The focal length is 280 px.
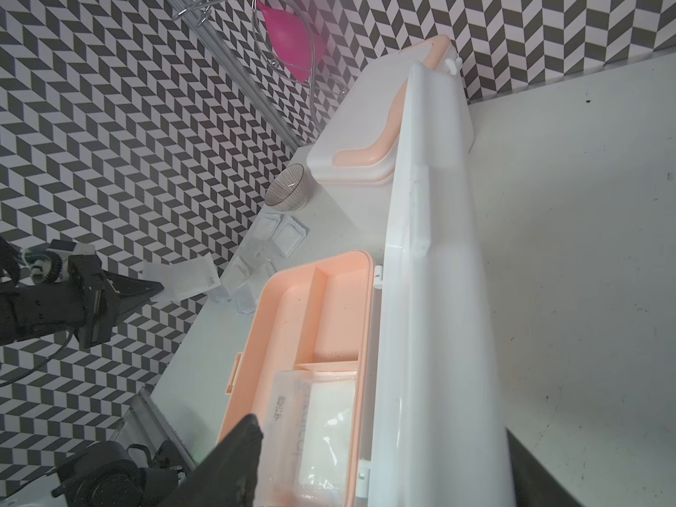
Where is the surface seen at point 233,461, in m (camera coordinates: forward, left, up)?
(0.077, 0.029, -0.054)

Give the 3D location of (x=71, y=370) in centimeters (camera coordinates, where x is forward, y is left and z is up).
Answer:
(54.7, 51.3, -21.1)

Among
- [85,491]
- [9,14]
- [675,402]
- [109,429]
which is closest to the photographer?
[675,402]

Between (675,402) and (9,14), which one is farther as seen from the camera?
(9,14)

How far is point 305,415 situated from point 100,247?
22.43 inches

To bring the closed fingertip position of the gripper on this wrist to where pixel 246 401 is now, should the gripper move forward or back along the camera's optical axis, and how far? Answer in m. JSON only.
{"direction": "forward", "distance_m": 0.206}

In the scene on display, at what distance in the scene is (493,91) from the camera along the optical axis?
49.8 centimetres

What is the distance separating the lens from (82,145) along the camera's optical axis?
0.542m

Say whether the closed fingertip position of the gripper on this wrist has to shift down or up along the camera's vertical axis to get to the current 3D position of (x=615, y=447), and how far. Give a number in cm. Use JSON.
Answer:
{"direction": "down", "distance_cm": 8.5}

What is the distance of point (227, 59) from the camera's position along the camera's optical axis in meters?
0.703

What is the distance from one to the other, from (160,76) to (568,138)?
2.490 feet

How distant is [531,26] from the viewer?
0.410m

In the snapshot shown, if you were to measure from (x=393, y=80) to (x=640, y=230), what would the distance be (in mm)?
309

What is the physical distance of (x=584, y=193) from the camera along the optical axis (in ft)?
1.058

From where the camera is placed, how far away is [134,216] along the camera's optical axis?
1.998 ft

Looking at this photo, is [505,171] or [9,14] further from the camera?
[9,14]

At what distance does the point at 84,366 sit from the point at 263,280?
38.5 centimetres

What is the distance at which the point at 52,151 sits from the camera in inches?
20.22

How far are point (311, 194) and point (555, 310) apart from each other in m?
0.492

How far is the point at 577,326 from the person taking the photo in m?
0.260

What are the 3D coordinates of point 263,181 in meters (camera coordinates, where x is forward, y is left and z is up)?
(0.816, 0.210, 0.188)

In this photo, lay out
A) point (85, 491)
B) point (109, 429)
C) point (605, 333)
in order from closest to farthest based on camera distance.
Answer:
point (605, 333) → point (85, 491) → point (109, 429)

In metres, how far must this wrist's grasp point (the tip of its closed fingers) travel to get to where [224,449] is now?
0.038

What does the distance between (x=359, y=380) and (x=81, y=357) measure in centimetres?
62.8

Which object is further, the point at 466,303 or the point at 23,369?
the point at 23,369

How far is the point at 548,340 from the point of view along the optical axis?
26.6 centimetres

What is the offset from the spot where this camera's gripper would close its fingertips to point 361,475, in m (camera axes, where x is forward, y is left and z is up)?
(0.092, -0.013, -0.086)
